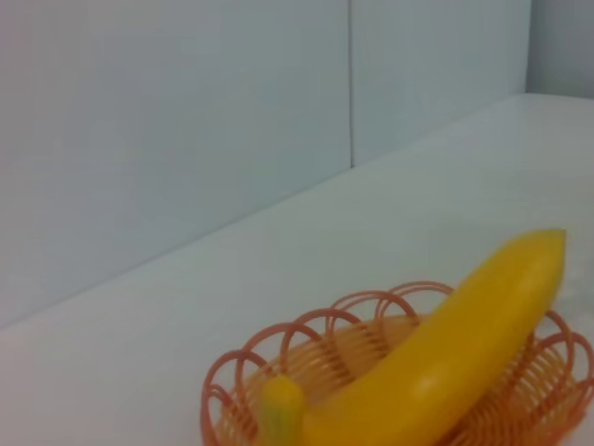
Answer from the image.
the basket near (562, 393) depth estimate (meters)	0.33
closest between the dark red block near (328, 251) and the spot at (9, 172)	Not found.
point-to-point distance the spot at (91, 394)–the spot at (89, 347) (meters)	0.05
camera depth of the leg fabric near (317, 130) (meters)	Not in the image.
